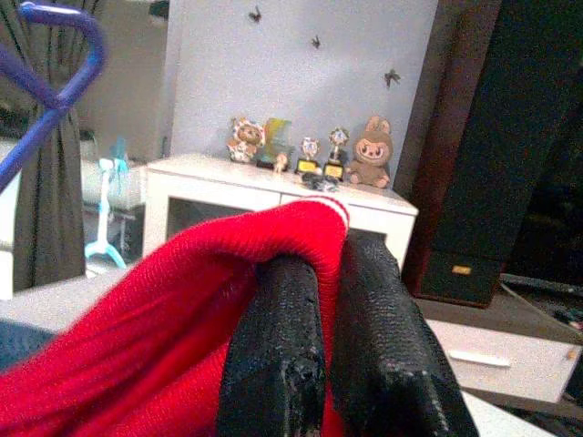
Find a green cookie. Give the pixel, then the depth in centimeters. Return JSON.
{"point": null, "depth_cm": null}
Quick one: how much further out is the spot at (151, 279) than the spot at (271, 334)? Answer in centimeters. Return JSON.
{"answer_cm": 2.6}
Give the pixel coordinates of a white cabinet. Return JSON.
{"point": [274, 195]}
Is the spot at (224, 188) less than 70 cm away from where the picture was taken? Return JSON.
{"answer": false}
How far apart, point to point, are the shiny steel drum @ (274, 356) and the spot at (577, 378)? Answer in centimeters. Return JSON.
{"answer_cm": null}
